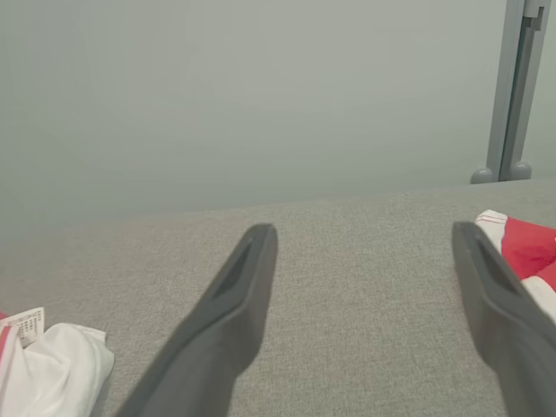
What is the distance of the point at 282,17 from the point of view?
24.08 inches

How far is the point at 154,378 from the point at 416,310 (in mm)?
247

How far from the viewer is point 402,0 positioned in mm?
594

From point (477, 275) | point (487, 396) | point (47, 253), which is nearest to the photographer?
point (477, 275)

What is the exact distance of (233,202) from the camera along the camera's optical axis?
75.3 cm

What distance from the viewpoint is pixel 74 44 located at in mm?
635

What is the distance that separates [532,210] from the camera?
0.374 metres

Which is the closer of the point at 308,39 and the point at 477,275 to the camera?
the point at 477,275

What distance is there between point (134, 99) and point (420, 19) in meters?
0.422

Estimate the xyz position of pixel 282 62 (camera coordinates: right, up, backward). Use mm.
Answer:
(9, 209, -641)

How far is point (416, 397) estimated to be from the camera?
232 mm

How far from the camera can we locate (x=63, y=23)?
0.622 metres

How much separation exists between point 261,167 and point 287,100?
117 mm

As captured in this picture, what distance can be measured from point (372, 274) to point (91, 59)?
513 millimetres

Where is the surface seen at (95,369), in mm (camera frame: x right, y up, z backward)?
(-100, -91, -272)

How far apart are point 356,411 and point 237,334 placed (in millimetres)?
184

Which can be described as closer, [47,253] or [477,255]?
[477,255]

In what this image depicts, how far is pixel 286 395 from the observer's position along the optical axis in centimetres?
25.1

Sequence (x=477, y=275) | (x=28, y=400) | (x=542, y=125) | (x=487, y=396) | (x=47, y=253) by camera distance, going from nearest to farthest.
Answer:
(x=477, y=275) → (x=487, y=396) → (x=28, y=400) → (x=47, y=253) → (x=542, y=125)

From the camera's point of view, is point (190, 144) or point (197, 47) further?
point (190, 144)

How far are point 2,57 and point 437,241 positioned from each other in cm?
61.0

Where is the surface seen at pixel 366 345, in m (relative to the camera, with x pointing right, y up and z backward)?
(0.055, -0.086, -0.269)

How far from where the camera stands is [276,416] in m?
0.241
